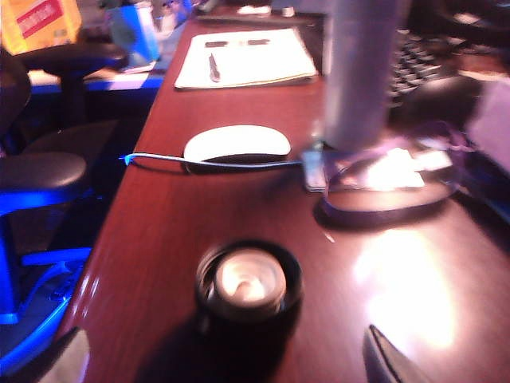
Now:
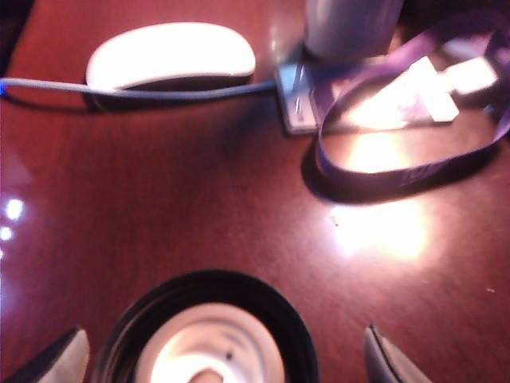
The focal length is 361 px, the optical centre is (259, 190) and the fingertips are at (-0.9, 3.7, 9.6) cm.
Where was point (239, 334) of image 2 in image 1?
[264, 266]
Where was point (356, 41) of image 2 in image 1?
[355, 138]
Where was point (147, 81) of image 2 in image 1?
[220, 158]
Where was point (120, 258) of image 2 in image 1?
[201, 250]
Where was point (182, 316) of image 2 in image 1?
[237, 257]
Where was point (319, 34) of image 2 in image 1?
[331, 133]
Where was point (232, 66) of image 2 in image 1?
[273, 150]
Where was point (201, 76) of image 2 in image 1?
[253, 156]
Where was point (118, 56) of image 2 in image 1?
[203, 143]
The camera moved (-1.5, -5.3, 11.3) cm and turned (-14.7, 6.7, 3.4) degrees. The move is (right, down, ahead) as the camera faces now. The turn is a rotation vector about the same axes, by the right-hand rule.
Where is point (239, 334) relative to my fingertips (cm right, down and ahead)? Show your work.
In image 1: (264, 266)
Lens distortion: small
With the camera's turn undone = (264, 266) rotated by (14.7, -6.7, -3.4) degrees = (223, 173)
Shift in y = 173 - 334 = -161 px
Pixels from centre = 173 - 190 = -17 px
Depth = (focal length * move down - pixels from centre * move ahead) / shift = (361 * (-5.3) - (-17) * 11.3) / (-161) = (-1913.3 - (-192.1)) / (-161) = -1721.2 / (-161) = 10.7 cm
Right of the camera = (x - centre x) * depth / focal length = (239 - 259) * 10.7 / 361 = -0.6 cm
Down from the camera = (y - centre y) * depth / focal length = (334 - 190) * 10.7 / 361 = 4.3 cm
Offset = (right, down, depth) - fingertips = (-0.6, 4.3, 10.7) - (-0.9, 3.7, 9.6) = (0.3, 0.6, 1.1) cm
Between the fingers? maybe
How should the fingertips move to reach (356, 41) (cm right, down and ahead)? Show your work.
In image 1: (355, 138)
Lens distortion: small
With the camera's turn undone = (355, 138) rotated by (14.7, -6.7, -3.4) degrees = (310, 35)
Shift in x = 310 - 356 = -46 px
Pixels from centre = 310 - 259 = 51 px
Depth = (focal length * move right - pixels from centre * move ahead) / shift = (361 * (-1.5) - 51 * 11.3) / (-46) = (-541.5 - 576.3) / (-46) = -1117.8 / (-46) = 24.3 cm
Right of the camera = (x - centre x) * depth / focal length = (356 - 259) * 24.3 / 361 = 6.5 cm
Down from the camera = (y - centre y) * depth / focal length = (41 - 190) * 24.3 / 361 = -10.0 cm
Offset = (right, down, depth) - fingertips = (6.5, -10.0, 24.3) - (-0.9, 3.7, 9.6) = (7.4, -13.7, 14.7) cm
Between the fingers? no
